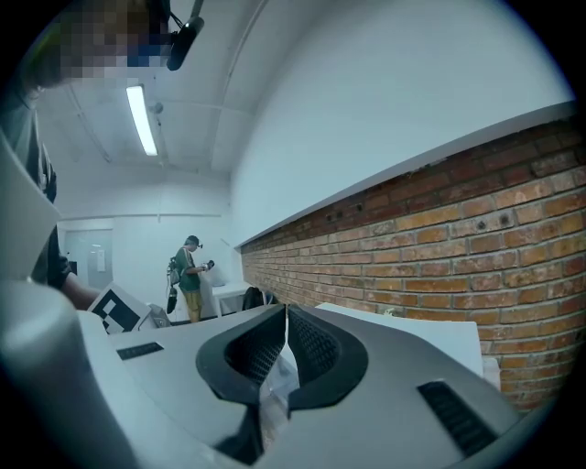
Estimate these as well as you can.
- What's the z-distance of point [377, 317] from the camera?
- The camera sees point [377, 317] at a depth of 313 millimeters.
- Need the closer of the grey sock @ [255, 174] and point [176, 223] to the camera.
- I don't see any grey sock in this image.
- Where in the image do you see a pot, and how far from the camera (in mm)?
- This photo doesn't show any pot.
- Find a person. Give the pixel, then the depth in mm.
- [189, 276], 1641 millimeters
